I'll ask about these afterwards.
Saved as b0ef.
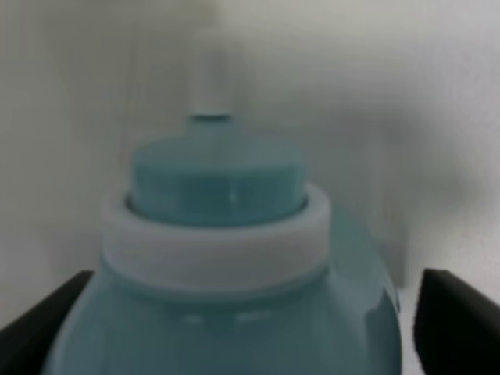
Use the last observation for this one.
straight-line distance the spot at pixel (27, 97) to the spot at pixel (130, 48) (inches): 1.4
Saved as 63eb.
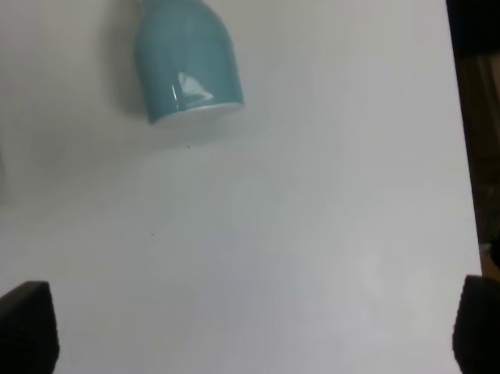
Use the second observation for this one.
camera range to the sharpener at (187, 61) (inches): 11.1
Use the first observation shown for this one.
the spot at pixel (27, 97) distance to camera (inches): 5.5
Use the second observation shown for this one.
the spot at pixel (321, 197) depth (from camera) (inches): 14.9
